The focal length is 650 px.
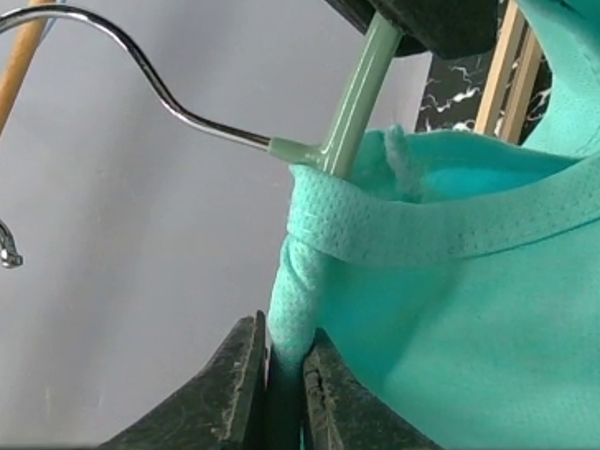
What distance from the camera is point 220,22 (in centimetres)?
63.7

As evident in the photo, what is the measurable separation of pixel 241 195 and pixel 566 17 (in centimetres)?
49.9

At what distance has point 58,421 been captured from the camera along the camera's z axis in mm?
564

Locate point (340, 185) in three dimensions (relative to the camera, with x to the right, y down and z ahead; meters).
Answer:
(0.007, -0.007, 0.121)

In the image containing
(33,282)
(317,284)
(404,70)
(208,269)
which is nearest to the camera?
(317,284)

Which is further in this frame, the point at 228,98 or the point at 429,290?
the point at 228,98

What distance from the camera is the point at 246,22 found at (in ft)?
2.124

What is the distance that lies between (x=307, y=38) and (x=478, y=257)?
1.838 ft

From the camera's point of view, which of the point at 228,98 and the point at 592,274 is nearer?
the point at 592,274

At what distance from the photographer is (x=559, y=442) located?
0.145 m

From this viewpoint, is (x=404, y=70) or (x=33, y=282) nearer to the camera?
(x=33, y=282)

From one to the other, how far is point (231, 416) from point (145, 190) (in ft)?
1.750

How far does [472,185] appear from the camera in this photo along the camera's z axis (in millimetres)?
150

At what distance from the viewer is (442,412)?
15.4 centimetres

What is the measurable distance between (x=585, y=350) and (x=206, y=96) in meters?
0.530

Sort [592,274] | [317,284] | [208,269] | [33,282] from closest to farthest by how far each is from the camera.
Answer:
[317,284] < [592,274] < [33,282] < [208,269]

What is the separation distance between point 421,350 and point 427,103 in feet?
1.854

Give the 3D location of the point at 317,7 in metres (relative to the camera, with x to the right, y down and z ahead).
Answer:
(0.018, -0.223, 0.678)

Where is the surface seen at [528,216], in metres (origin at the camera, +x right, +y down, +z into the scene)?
(0.052, -0.002, 0.147)

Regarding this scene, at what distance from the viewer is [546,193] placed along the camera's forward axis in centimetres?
14.6

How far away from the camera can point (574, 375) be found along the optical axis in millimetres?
147

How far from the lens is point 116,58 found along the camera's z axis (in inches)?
23.48

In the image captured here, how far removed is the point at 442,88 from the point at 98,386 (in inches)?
17.57
